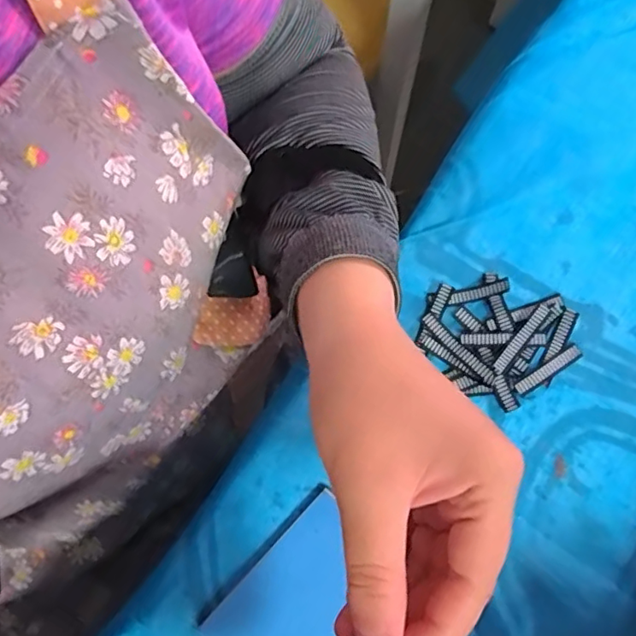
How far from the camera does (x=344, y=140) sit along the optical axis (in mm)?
309

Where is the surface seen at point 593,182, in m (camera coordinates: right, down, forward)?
(0.181, -0.089, 0.365)

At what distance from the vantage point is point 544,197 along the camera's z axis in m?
0.363

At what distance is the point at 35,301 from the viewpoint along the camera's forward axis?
21.9cm

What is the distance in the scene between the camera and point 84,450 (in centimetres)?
27.4

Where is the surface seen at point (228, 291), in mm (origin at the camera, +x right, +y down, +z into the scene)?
(-52, -16, 321)

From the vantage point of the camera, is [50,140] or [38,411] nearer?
[50,140]

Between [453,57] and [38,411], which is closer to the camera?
[38,411]

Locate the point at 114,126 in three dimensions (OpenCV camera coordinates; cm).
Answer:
(-8.1, -7.7, 22.2)

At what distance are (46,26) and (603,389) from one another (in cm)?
33.5

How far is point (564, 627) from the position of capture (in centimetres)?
29.9

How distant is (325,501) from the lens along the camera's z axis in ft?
1.031

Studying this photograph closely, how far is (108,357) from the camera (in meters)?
0.247

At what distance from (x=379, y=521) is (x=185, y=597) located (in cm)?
17.1

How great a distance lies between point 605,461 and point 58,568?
40.5 cm

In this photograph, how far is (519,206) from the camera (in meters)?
0.362

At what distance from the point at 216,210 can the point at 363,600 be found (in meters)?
0.191

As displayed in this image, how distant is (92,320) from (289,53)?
0.192m

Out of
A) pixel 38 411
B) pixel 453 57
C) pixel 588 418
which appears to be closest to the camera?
pixel 38 411

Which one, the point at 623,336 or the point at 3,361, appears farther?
the point at 623,336

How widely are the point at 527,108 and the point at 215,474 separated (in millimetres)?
377

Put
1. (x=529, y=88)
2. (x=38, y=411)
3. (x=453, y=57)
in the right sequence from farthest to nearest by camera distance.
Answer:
(x=453, y=57), (x=529, y=88), (x=38, y=411)

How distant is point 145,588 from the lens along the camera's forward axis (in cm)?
31.2
